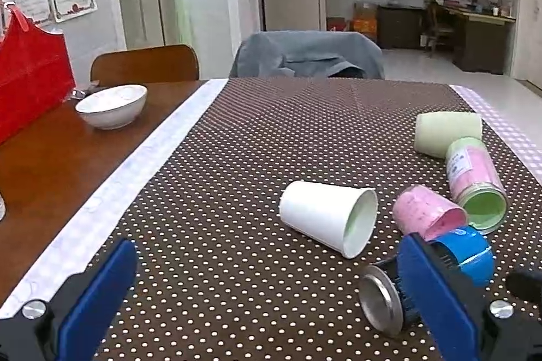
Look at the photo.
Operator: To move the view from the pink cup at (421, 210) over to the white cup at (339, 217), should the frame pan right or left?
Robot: left
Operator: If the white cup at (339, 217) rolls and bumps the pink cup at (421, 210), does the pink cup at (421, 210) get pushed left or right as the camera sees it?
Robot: right
